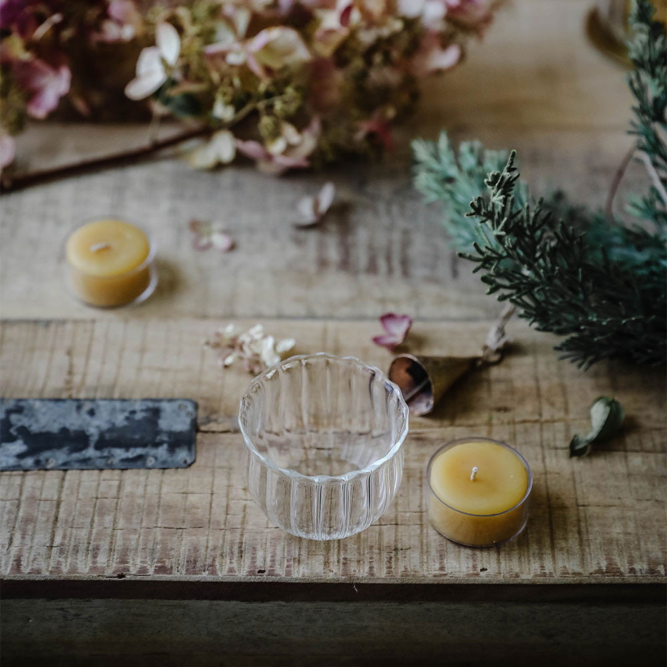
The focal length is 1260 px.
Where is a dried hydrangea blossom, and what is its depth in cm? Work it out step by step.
Location: (248, 347)
Edges: (204, 343), (291, 349)
Size in the image = √((291 - 204)² + (349 - 343)²) = 87 px
Actual size ≈ 3.6 cm
Depth = focal length · actual size / size in the image = 1260 · 3.6 / 87 = 52.1 cm
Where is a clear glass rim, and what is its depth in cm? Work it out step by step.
Location: (325, 477)
Edges: (239, 416), (407, 425)
Size in the image = √((407 - 239)² + (425 - 416)²) = 168 px
Actual size ≈ 6.1 cm
Depth = focal length · actual size / size in the image = 1260 · 6.1 / 168 = 45.8 cm
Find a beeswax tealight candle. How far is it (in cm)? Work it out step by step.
Location: (478, 491)
Edges: (461, 440), (495, 543)
Size in the image = √((495 - 461)² + (543 - 440)²) = 108 px
Actual size ≈ 4.0 cm
Depth = focal length · actual size / size in the image = 1260 · 4.0 / 108 = 46.7 cm
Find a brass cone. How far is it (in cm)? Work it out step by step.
Location: (427, 378)
Edges: (399, 387), (478, 361)
Size in the image = √((478 - 399)² + (387 - 361)²) = 83 px
Actual size ≈ 3.4 cm
Depth = focal length · actual size / size in the image = 1260 · 3.4 / 83 = 51.6 cm
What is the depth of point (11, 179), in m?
0.582
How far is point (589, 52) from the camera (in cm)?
66.8
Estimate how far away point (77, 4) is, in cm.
57.8
